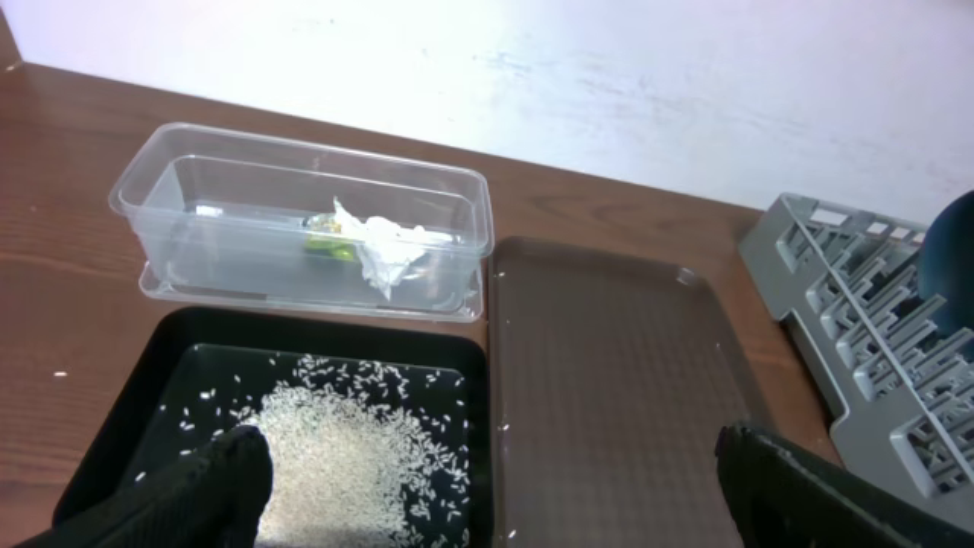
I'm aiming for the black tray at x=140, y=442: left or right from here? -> Left
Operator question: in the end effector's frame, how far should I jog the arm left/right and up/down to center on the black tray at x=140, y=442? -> 26.1 centimeters to the left, 20.0 centimeters down
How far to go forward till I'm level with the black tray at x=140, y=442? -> About 20.1 centimeters
